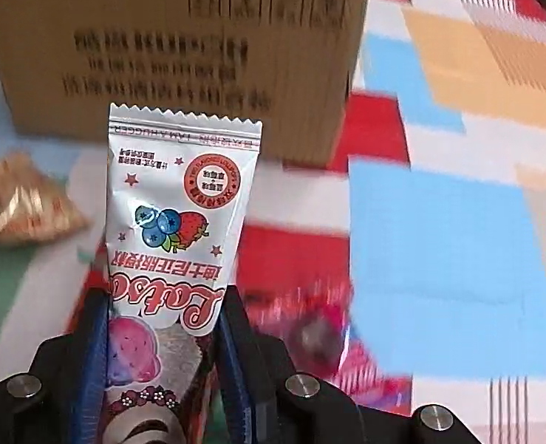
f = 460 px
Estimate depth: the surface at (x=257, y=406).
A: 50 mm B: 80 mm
B
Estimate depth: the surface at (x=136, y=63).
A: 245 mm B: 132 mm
A
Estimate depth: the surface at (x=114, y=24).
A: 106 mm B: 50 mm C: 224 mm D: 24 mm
C
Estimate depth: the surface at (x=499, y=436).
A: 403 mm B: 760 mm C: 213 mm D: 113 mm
C
